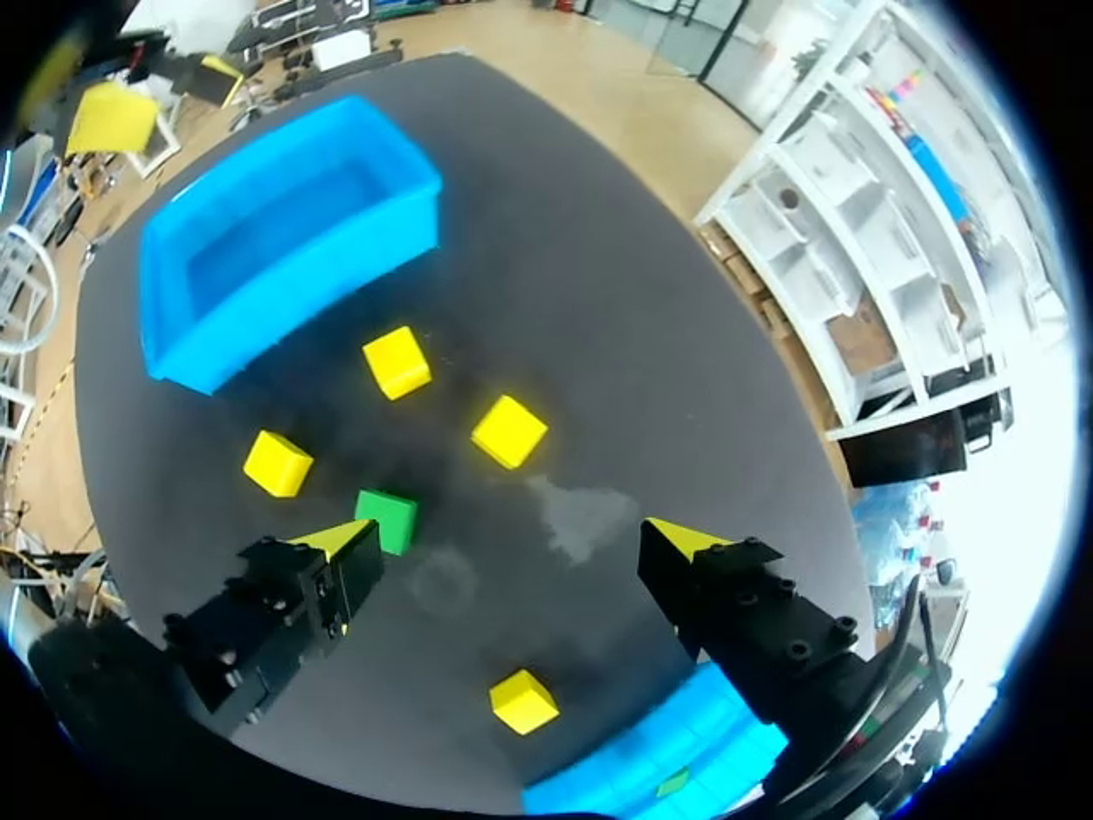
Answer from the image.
Input: Determine the physical width of the yellow cube at (509, 431). Report lengths in metres. Round it.
Output: 0.03 m
Input: How far is the small green cube at (397, 513) from me, looking through this camera (metres)? Round it.
Output: 0.18 m
Input: So how far away from us is the yellow cube at (509, 431) in this picture (metres)? Round it.
Output: 0.20 m
